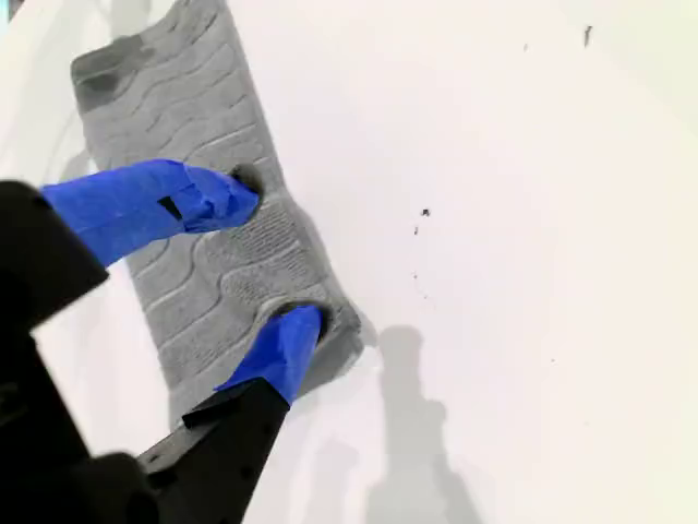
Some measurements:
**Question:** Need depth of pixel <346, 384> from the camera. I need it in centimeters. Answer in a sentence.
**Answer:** Looking through the camera, pixel <346, 384> is about 21.4 centimeters away.

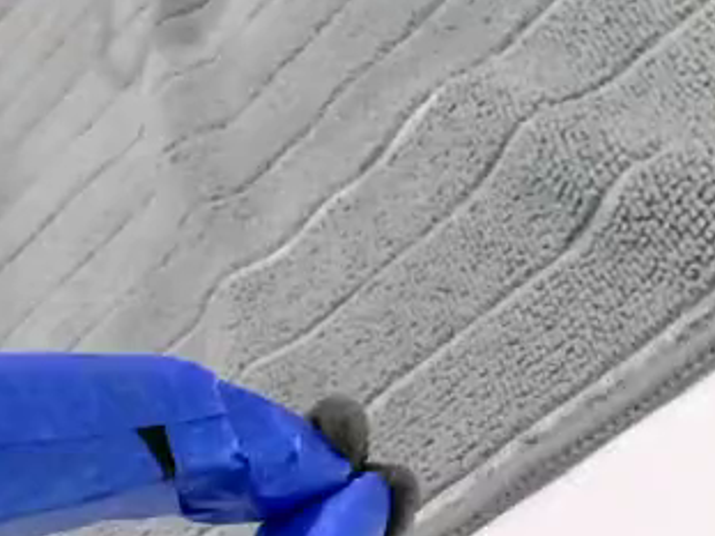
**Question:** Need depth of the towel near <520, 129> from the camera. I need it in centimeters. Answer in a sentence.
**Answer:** Looking through the camera, the towel near <520, 129> is about 17.8 centimeters away.

